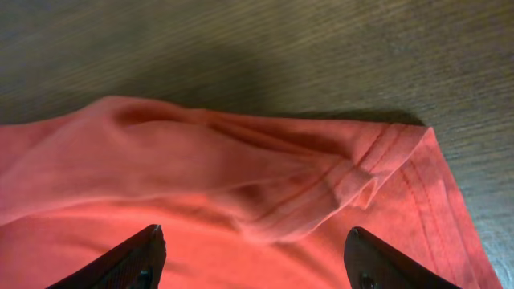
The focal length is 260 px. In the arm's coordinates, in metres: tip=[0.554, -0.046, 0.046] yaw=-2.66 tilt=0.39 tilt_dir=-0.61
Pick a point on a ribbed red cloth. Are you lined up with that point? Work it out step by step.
Ribbed red cloth: pixel (258, 187)
Where the gripper would land: (269, 204)
Offset right in the image ≈ -0.006 m
Offset up in the image ≈ 0.008 m
Image right, in the arm's axes = (cos(yaw), sin(yaw)) = (cos(-2.66), sin(-2.66)) = (-0.886, -0.463)
Image up, in the arm's axes = (-sin(yaw), cos(yaw)) = (0.463, -0.886)
Move = offset right * image right + offset up * image up = -0.006 * (-0.886, -0.463) + 0.008 * (0.463, -0.886) = (0.009, -0.004) m
Goal = tip + move = (0.554, -0.046) + (0.009, -0.004) = (0.563, -0.050) m
Distance to move = sqrt(0.009^2 + (-0.004)^2) = 0.010 m
Lined up (within 0.02 m)? 0.010 < 0.02, so yes
